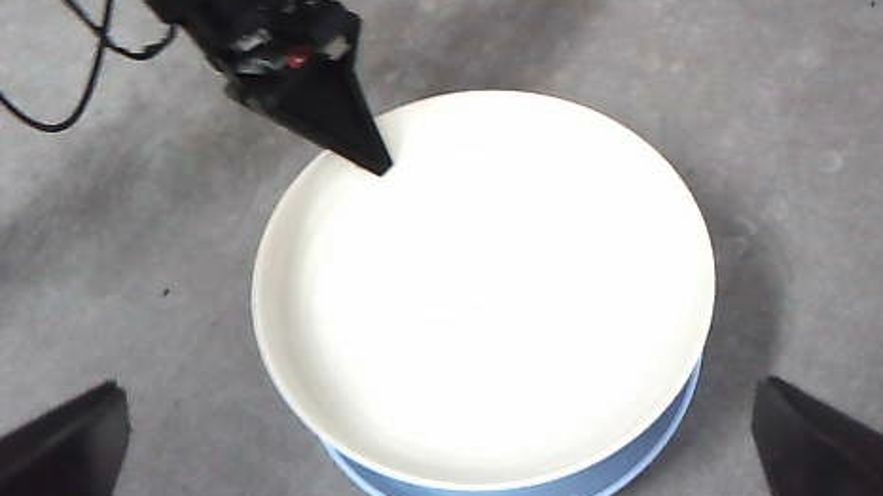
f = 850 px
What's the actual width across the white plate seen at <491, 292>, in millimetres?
My estimate is 194 mm.
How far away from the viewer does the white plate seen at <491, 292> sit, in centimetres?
39 cm or so.
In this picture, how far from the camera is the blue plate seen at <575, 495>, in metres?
0.36 m from the camera.
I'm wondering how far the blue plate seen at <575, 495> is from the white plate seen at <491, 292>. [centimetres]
Straight line: 9 cm.
